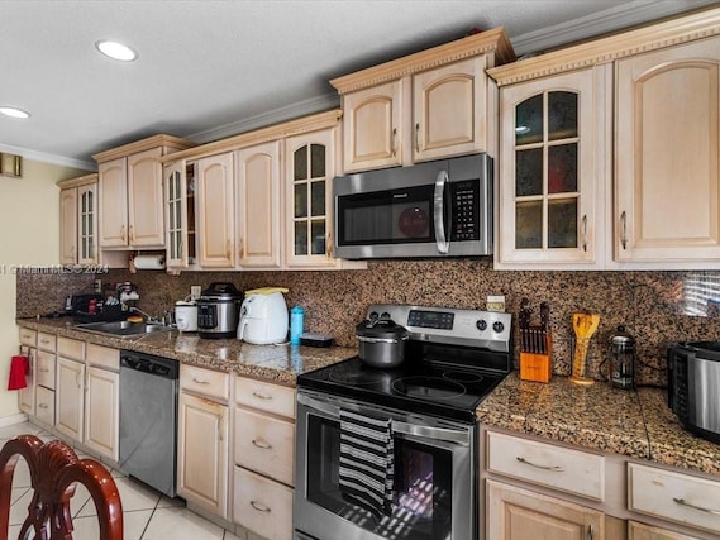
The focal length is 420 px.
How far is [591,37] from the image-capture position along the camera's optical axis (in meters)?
1.80

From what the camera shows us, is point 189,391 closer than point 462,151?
No

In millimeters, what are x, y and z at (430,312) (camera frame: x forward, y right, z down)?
(2104, 355, 216)

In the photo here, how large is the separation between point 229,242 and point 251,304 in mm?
420

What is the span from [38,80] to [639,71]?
2881mm

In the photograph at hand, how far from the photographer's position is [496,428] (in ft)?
4.57

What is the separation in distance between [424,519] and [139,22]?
226 cm

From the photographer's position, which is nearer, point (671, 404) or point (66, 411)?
point (671, 404)

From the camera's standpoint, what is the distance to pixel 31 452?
875mm

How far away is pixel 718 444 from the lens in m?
1.14

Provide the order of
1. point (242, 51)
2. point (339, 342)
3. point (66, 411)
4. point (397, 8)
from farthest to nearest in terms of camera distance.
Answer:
point (66, 411)
point (339, 342)
point (242, 51)
point (397, 8)

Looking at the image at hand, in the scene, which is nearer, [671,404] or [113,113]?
[671,404]

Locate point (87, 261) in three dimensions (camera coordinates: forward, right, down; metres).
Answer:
(3.61, -2.38, -0.08)

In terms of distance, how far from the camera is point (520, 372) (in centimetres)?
179

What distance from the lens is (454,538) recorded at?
141 centimetres

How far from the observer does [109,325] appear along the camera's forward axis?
11.3ft

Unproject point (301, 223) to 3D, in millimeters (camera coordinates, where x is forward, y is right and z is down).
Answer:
(2323, -325, -261)

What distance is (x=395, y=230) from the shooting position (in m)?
1.96

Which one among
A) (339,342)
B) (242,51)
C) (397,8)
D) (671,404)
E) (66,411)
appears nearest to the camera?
(671,404)

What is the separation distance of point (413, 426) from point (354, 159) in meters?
1.27

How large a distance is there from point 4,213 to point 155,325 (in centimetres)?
165

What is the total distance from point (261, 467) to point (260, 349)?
25.3 inches

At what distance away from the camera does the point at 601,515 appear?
123cm
